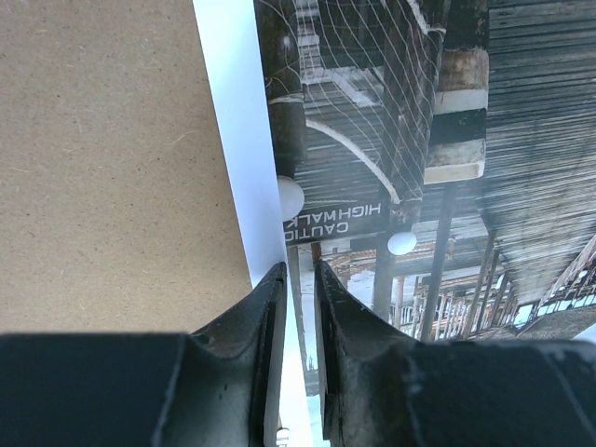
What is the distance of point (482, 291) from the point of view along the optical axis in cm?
18.2

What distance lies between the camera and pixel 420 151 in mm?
135

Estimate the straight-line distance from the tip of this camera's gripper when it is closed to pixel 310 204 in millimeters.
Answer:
29

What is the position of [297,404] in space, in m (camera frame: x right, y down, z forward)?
(-0.003, 0.100, 0.201)

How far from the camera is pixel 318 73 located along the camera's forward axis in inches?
4.56

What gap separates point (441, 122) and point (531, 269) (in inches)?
3.94

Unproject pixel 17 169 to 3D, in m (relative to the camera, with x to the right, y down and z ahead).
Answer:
(-0.092, -0.018, 0.116)

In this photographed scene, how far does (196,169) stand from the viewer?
4.96 inches

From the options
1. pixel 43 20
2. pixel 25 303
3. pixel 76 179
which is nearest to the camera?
pixel 43 20

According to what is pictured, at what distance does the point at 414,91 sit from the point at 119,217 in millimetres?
112

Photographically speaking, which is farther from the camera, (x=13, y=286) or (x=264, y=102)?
(x=13, y=286)

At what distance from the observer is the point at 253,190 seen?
132 millimetres

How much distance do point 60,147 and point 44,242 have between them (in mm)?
39

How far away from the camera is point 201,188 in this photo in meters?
0.130

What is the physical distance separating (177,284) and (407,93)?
4.48 inches

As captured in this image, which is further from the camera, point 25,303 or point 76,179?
point 25,303

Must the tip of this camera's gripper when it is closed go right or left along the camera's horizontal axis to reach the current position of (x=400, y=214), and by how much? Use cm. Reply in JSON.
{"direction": "right", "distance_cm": 4.2}

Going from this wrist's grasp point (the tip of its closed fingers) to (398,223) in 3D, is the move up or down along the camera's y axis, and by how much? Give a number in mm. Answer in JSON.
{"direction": "up", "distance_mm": 20}

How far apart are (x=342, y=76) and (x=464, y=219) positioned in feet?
0.267

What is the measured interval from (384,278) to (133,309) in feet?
0.359

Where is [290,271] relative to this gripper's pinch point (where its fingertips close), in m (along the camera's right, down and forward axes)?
(-0.004, 0.000, 0.007)

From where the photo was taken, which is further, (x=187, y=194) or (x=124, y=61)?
(x=187, y=194)

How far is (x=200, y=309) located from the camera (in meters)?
0.158

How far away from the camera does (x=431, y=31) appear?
0.370 feet

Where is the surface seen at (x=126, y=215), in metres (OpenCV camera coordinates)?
(-0.064, -0.003, 0.131)

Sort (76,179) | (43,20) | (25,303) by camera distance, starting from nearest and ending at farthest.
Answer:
(43,20), (76,179), (25,303)

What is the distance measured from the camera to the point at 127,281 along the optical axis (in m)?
0.145
